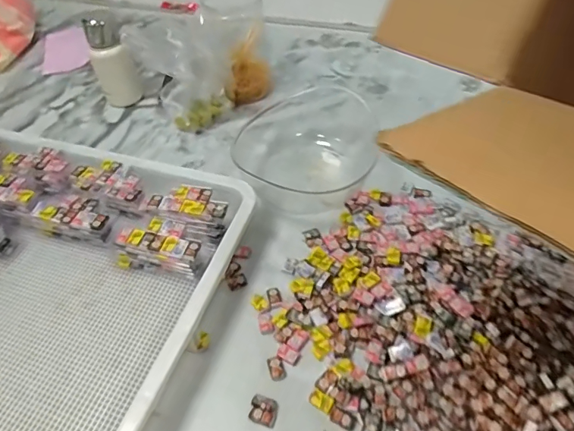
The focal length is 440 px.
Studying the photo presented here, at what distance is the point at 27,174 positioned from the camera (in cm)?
69.8

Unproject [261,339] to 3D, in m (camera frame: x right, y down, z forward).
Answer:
(-0.033, 0.158, 0.558)

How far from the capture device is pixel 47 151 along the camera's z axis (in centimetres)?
72.8

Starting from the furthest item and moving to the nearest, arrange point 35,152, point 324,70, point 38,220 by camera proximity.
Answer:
1. point 324,70
2. point 35,152
3. point 38,220

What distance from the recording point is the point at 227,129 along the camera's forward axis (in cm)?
87.0

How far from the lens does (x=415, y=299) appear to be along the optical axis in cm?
57.6

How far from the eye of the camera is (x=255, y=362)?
1.768 feet

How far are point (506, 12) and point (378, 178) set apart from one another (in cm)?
35.5

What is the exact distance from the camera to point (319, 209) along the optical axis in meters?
0.70

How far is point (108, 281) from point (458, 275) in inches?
18.76

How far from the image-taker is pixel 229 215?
62.2cm

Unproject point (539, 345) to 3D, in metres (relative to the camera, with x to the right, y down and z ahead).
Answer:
(0.287, 0.148, 0.505)

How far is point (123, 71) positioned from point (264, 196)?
43.4 cm

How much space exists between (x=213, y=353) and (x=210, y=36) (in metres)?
0.56

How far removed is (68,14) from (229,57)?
0.69m

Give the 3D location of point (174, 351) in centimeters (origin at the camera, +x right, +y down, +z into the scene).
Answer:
(-12.7, 15.3, 48.9)

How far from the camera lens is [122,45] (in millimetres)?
858

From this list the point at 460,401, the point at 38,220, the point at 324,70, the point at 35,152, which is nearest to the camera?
the point at 460,401

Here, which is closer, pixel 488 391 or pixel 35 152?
pixel 488 391

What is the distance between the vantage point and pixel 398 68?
0.97 metres

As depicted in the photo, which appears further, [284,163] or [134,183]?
[284,163]

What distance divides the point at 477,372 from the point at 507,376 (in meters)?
0.03

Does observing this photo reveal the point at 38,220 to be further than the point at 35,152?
No
